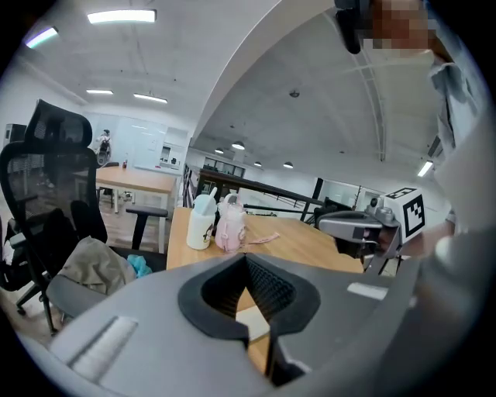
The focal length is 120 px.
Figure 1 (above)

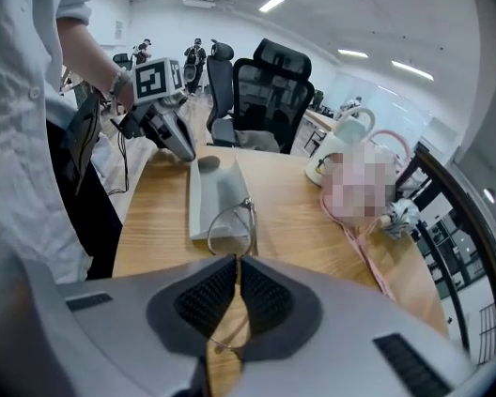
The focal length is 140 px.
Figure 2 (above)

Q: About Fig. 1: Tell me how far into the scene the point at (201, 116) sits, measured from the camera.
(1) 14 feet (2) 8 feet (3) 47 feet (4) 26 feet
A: 2
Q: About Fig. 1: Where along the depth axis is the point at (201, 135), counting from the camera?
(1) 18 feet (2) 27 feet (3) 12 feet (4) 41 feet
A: 1
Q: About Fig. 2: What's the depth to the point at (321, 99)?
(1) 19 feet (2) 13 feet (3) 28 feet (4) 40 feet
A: 2
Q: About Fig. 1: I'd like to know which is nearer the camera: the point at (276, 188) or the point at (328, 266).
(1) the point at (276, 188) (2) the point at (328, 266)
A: 2
